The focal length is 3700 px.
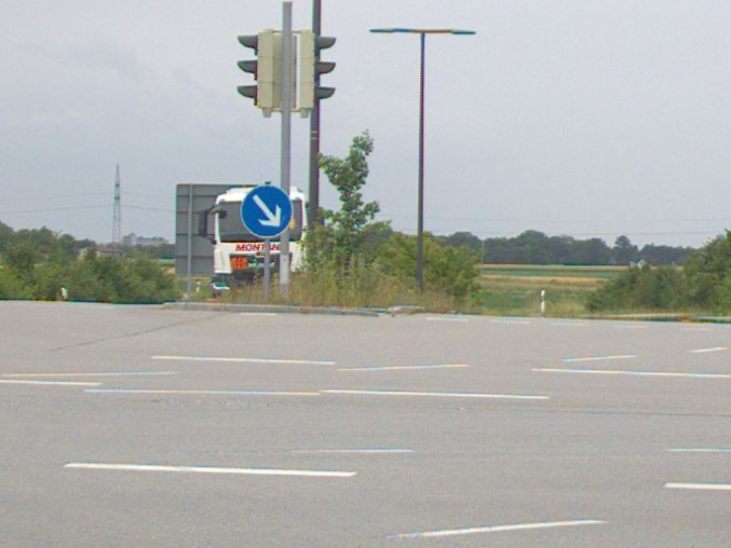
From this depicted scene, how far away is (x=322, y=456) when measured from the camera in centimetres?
1916

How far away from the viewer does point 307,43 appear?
44018 millimetres

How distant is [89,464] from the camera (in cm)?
1815

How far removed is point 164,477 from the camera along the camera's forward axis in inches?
699

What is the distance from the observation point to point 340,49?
1728 inches

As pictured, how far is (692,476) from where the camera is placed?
18.5 metres
